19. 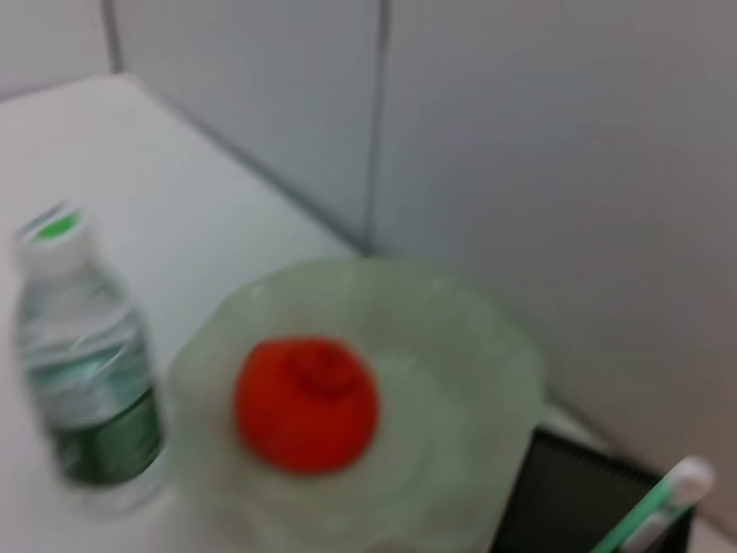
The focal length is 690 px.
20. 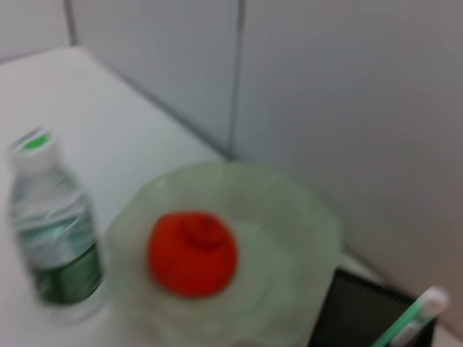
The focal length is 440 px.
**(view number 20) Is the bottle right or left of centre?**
left

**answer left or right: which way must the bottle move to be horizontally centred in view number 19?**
right

